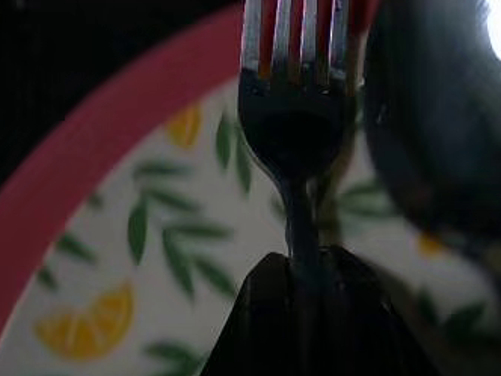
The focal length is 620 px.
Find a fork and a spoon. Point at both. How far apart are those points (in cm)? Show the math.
Fork: at (293, 101), depth ≈ 12.8 cm
Spoon: at (467, 133), depth ≈ 11.2 cm
Offset across the image ≈ 3.2 cm
Depth offset = 12.8 - 11.2 = 1.6 cm
Straight-line distance = √(offset across the image² + depth offset²) = √(3.2² + 1.6²) = 3.6 cm
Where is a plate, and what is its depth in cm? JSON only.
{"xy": [101, 268], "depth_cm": 11.9}
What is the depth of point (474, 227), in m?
0.112
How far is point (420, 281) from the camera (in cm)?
11.5
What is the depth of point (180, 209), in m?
0.125
